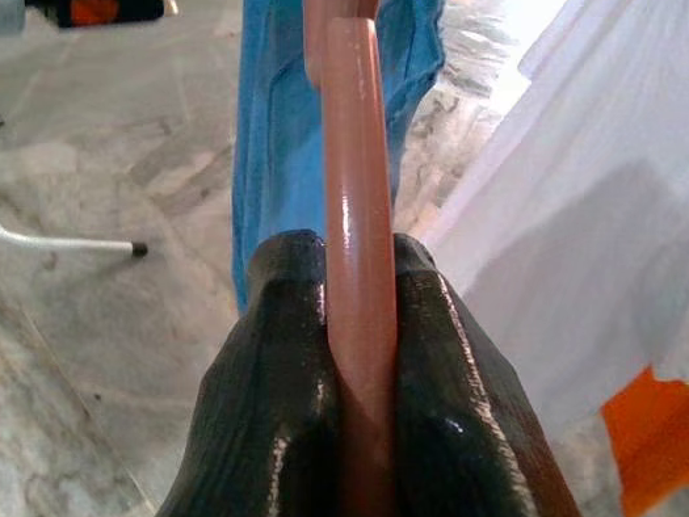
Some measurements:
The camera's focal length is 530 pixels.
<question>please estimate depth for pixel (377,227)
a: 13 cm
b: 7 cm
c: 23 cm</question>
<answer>b</answer>
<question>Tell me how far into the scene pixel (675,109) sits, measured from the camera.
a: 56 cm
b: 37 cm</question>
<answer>a</answer>
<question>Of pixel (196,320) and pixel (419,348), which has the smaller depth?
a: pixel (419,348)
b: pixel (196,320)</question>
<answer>a</answer>
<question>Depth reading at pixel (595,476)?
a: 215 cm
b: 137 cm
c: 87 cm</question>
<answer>c</answer>
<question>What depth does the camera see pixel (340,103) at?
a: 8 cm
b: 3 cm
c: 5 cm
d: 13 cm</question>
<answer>a</answer>
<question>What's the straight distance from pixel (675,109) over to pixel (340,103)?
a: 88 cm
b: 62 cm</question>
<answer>b</answer>
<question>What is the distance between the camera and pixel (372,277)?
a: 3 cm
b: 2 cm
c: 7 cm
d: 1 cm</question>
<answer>c</answer>
